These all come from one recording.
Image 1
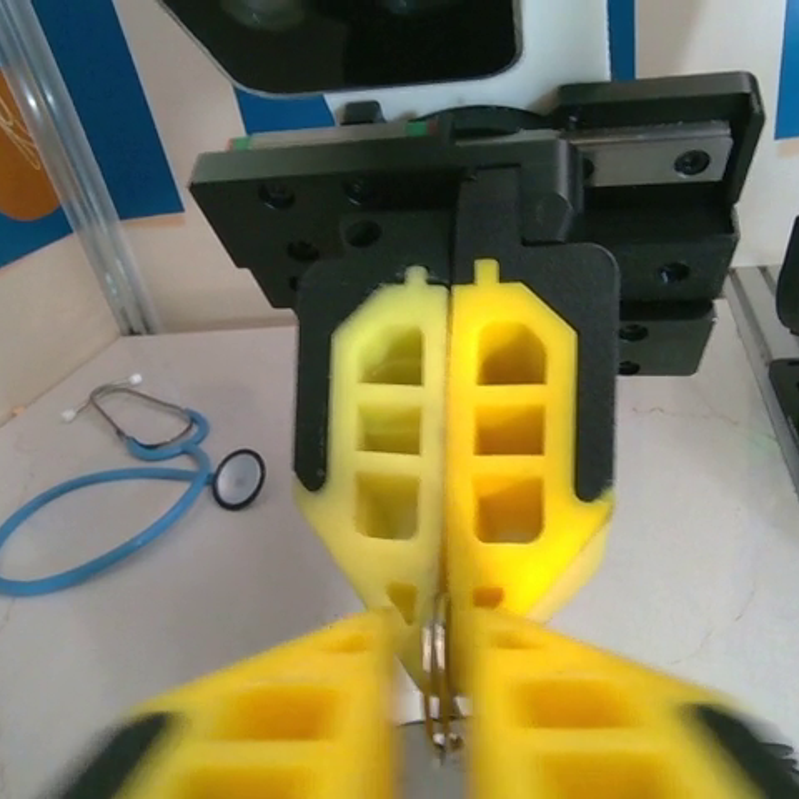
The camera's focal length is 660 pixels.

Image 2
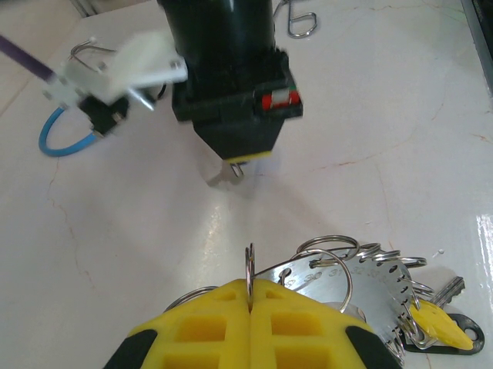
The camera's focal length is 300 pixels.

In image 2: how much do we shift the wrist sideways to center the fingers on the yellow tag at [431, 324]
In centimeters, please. right 10.0 centimeters
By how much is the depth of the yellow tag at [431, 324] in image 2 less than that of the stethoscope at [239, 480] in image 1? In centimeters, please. 31.8 centimeters
